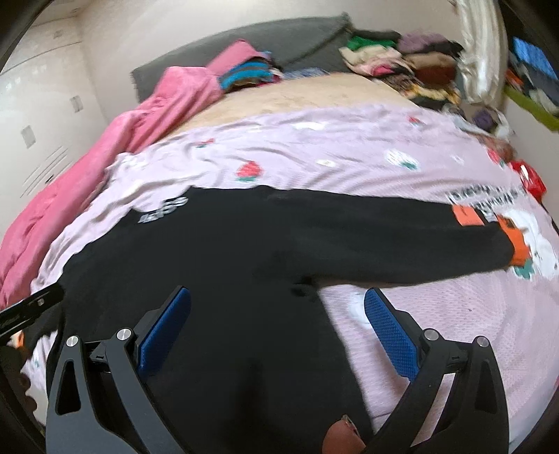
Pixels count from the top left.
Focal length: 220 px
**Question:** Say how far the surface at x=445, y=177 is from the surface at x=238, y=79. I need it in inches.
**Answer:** 59.6 inches.

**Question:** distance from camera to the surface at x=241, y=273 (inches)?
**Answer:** 8.4 inches.

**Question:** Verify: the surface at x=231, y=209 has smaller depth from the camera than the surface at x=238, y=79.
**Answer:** Yep.

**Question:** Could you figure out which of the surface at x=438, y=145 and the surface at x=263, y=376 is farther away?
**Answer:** The surface at x=438, y=145.

